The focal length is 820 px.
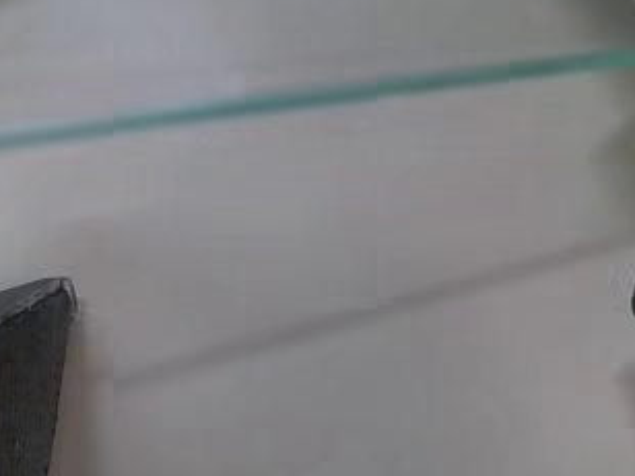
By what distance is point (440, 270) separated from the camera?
123 mm

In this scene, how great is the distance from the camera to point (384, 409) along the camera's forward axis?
11.0 centimetres

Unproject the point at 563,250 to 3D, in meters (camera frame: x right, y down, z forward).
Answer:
(0.038, 0.002, 0.131)

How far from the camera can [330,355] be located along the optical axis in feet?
0.369

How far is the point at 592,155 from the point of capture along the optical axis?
14.3 centimetres

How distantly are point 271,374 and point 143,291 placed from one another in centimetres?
2.1

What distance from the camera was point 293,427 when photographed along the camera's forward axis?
0.106 metres

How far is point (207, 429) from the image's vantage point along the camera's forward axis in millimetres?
103

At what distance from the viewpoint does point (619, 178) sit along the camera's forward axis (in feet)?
0.466

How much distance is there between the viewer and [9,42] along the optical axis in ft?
0.401

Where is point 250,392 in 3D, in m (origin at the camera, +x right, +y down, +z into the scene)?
(-0.009, 0.020, 0.107)

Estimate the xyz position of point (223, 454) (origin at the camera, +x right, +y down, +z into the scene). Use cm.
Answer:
(-1.2, 2.7, 10.2)

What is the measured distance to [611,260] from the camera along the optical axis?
133 mm

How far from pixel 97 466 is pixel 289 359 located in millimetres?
29
